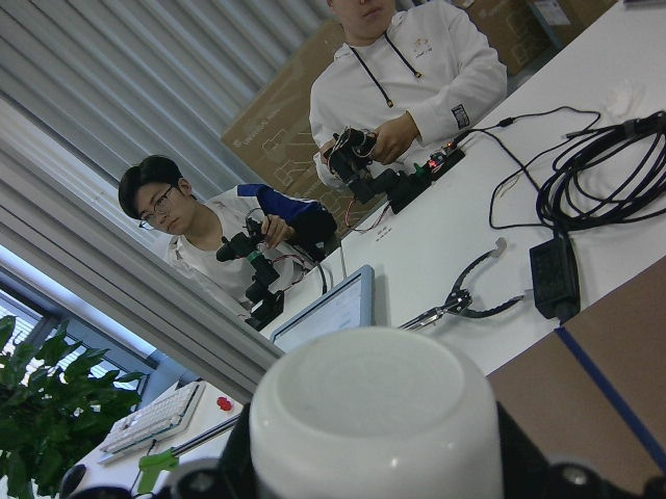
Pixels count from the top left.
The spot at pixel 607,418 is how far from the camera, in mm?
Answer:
401
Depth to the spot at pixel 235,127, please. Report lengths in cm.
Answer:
274.8
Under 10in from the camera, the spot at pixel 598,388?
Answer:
Nope.
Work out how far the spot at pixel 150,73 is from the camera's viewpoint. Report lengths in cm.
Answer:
300.8
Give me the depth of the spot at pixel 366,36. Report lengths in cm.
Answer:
133.9
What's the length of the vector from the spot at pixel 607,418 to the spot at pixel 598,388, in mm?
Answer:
29
